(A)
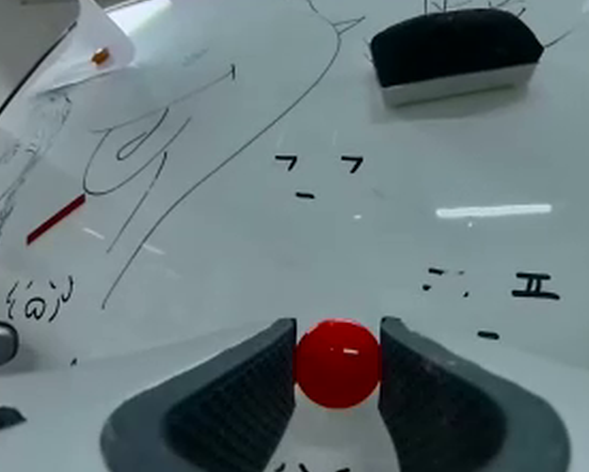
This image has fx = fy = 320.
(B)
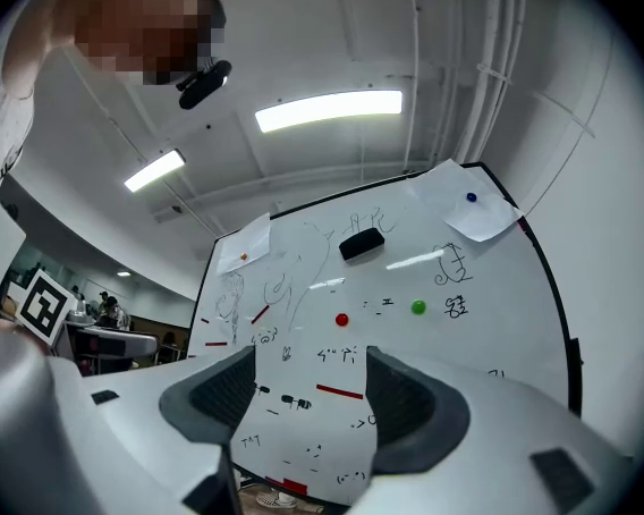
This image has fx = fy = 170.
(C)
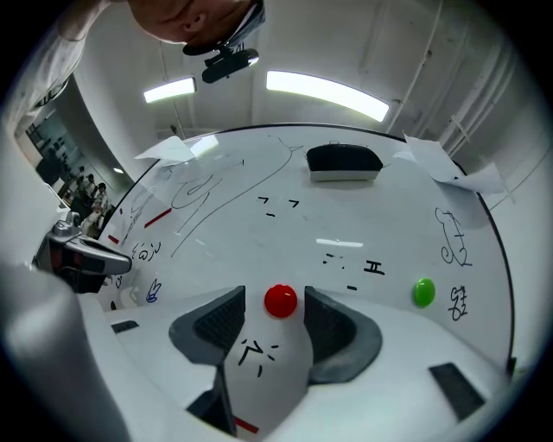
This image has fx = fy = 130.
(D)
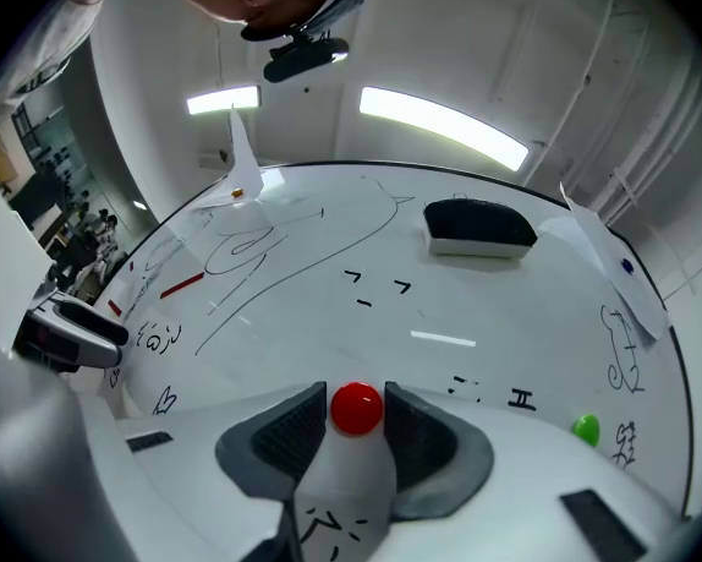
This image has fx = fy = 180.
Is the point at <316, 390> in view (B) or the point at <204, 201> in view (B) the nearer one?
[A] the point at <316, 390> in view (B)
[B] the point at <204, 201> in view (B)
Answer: A
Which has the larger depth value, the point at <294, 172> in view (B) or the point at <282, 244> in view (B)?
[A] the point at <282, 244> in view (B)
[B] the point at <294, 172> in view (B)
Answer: B
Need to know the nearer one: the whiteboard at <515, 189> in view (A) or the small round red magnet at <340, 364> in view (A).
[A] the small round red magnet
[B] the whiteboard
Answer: A
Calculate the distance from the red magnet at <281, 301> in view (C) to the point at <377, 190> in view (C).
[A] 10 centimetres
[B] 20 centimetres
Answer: B
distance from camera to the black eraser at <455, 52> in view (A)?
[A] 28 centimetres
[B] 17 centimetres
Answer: B
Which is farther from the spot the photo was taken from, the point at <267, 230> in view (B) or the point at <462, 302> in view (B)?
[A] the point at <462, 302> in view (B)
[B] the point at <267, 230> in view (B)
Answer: B
